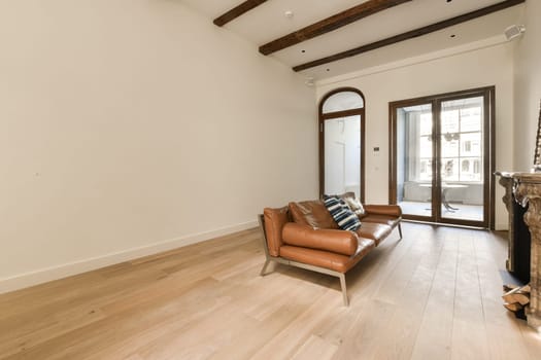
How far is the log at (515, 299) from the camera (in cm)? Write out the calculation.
Edges: (502, 297), (529, 299)
Physical size: about 20.4 cm
Size in pixels = sqrt((529 - 502)^2 + (299 - 297)^2) = 27 px
Focal length: about 240 px
Distance from the camera = focal length * physical size / size in pixels = 240 * 20.4 / 27 = 181.3 cm
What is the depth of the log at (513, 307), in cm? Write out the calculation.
Edges: (503, 305), (523, 306)
Physical size: about 15.3 cm
Size in pixels = sqrt((523 - 503)^2 + (306 - 305)^2) = 20 px
Distance from the camera = focal length * physical size / size in pixels = 240 * 15.3 / 20 = 183.6 cm
